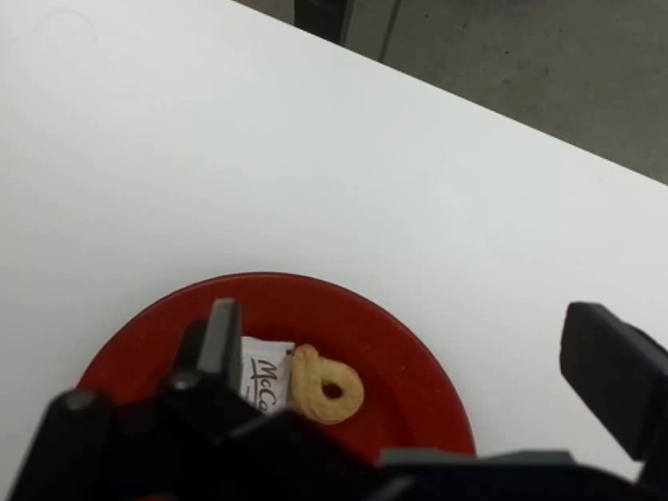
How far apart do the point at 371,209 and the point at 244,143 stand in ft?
0.314

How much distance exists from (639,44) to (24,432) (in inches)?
61.69

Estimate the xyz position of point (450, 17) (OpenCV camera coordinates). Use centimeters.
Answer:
(27.7, -56.0, 144.8)

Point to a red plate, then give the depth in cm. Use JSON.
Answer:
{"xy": [399, 371], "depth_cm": 37.1}

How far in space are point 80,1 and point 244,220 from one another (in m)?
0.184

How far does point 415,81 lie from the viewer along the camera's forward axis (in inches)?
15.52

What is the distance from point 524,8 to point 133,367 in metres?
1.401

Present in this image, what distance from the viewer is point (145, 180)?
38.5cm

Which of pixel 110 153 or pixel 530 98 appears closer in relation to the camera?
pixel 110 153

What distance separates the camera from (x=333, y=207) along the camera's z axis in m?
0.390

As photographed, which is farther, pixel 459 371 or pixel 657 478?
pixel 459 371

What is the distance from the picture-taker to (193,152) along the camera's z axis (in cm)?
38.7

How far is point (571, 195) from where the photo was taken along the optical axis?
15.65 inches

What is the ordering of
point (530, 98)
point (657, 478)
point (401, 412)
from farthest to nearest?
point (530, 98)
point (401, 412)
point (657, 478)

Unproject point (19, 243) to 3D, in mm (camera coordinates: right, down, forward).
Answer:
(-212, -5, 380)

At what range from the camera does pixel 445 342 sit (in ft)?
1.290

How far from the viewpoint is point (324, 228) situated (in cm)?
39.0

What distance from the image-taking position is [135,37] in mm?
385
